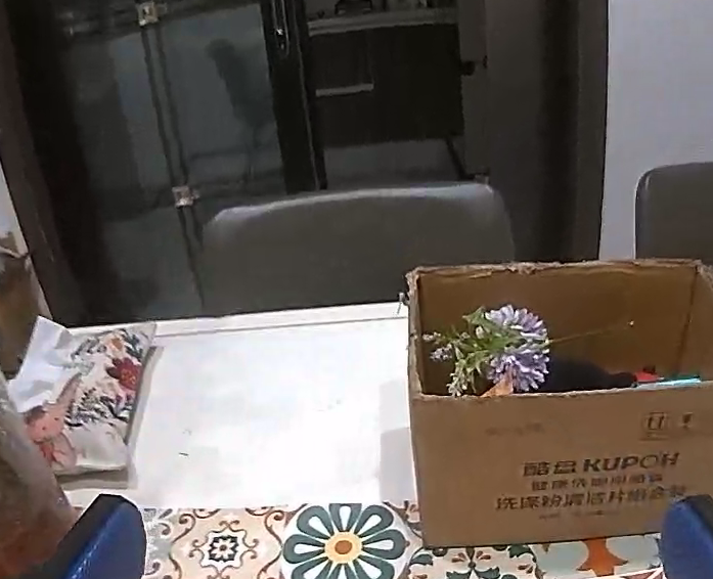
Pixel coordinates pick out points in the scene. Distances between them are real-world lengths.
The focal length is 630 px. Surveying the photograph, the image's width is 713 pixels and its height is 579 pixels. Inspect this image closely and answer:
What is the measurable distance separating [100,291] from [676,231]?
5.342 ft

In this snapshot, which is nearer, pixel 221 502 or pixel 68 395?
pixel 221 502

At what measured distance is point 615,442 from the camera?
1.149 ft

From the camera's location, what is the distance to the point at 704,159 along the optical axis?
1.435 m

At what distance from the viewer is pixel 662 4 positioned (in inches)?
49.25

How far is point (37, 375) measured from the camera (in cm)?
56.7

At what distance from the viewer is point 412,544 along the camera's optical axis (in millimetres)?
433

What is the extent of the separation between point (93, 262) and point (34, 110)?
1.611ft

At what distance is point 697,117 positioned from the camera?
138.3 cm

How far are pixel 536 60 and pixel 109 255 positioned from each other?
133.1 cm

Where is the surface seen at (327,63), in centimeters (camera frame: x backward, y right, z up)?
(-321.7, -16.5, 120.5)

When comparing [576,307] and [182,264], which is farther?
[182,264]

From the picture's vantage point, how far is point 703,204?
73.2 centimetres

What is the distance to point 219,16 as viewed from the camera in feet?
4.687

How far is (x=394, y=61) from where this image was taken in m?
3.198

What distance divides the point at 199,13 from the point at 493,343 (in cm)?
131.7

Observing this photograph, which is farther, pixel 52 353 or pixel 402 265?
pixel 402 265

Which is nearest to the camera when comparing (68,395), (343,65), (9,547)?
(9,547)

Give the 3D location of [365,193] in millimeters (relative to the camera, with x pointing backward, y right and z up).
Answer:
(-743, 10, 114)

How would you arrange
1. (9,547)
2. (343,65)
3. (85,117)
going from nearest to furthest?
(9,547)
(85,117)
(343,65)

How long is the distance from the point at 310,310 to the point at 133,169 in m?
1.126

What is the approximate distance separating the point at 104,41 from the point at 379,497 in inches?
56.70

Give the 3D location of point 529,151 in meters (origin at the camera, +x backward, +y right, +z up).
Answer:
(-1.709, 0.484, 0.394)
